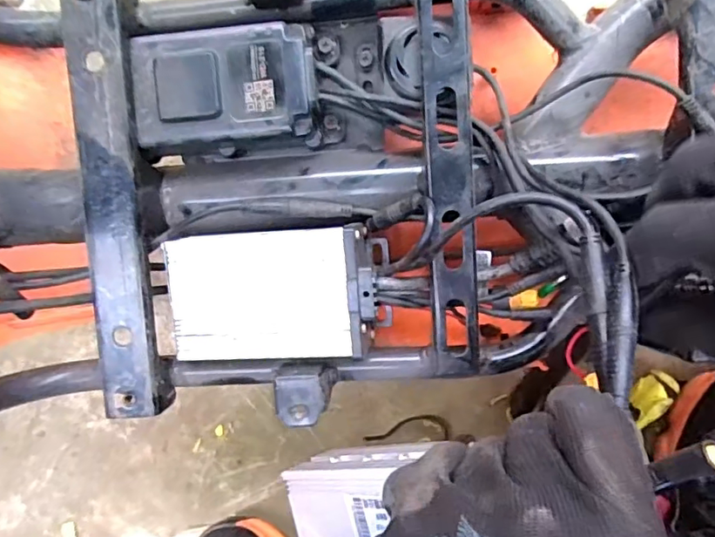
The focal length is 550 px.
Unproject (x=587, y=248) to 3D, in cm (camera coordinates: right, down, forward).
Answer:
(9.3, -0.8, 22.0)

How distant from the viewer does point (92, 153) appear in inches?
10.99

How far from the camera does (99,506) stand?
531 mm

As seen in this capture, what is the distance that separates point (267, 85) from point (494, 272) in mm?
153

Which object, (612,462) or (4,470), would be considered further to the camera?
(4,470)

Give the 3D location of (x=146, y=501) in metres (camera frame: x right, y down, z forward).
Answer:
(-0.204, 0.225, 0.528)

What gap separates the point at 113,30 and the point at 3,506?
487 millimetres

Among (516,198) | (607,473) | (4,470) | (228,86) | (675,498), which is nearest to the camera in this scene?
(607,473)

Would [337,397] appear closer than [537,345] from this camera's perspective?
No

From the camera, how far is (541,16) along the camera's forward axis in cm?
27.7

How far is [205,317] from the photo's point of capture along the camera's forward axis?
0.997 ft

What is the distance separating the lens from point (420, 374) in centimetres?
29.9

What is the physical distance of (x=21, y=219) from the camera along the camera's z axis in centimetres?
28.2

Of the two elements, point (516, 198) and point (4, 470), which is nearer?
point (516, 198)

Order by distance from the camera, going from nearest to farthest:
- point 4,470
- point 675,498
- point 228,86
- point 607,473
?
point 607,473 < point 228,86 < point 675,498 < point 4,470

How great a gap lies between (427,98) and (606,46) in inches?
3.86

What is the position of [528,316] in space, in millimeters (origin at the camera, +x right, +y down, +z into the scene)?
(92, 26, 293)

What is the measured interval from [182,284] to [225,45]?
5.00 inches

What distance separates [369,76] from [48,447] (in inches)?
18.69

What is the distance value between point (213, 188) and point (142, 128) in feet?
0.16

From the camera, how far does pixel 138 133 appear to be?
0.931 ft

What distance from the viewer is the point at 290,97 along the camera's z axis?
0.28 m

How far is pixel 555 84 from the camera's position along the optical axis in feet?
0.95
